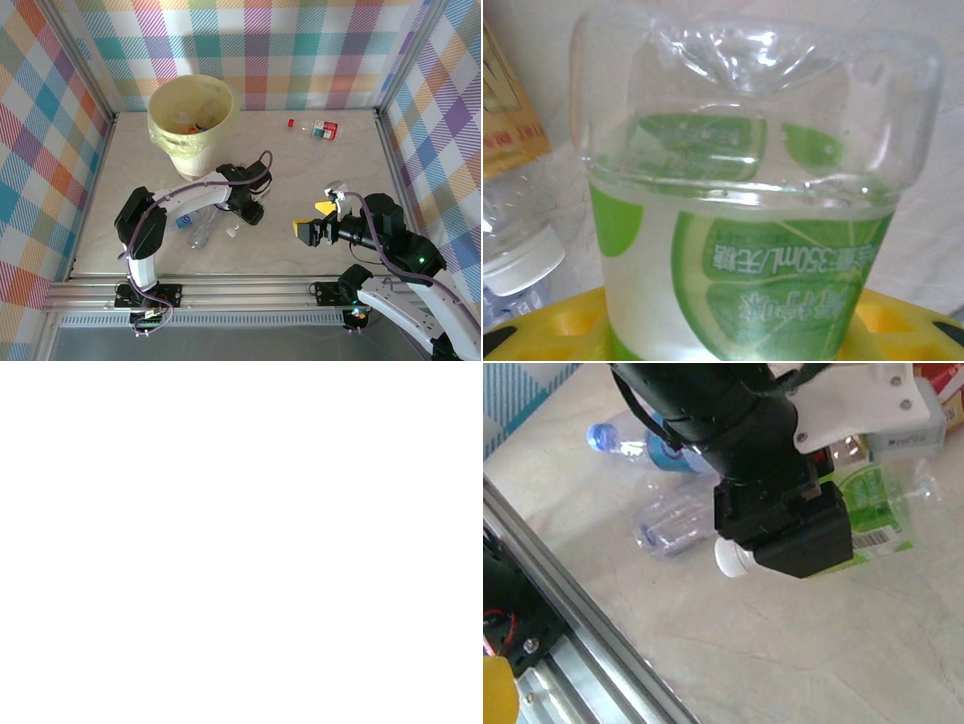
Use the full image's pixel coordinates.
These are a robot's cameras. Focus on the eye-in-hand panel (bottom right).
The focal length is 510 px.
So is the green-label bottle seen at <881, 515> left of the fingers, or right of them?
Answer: It's right for the green-label bottle seen at <881, 515>.
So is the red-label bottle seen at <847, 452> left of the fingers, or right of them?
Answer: It's right for the red-label bottle seen at <847, 452>.
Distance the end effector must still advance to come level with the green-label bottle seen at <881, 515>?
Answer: Something like 0.199 m.
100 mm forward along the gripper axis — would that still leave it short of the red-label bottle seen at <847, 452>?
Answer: yes
